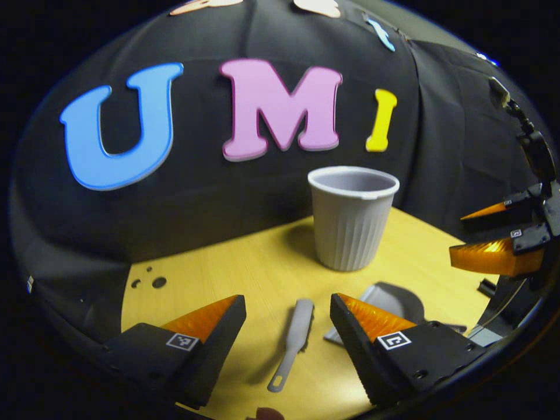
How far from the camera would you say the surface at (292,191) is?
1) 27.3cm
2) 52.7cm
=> 2) 52.7cm
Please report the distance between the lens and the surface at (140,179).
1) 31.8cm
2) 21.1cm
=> 1) 31.8cm
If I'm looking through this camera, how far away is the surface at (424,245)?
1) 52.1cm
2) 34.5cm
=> 1) 52.1cm
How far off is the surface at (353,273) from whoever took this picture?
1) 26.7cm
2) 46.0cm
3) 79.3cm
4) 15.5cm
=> 2) 46.0cm
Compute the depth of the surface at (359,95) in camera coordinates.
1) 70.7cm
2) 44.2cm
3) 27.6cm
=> 2) 44.2cm
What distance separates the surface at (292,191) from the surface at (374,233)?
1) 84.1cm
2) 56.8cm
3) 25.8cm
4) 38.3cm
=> 3) 25.8cm
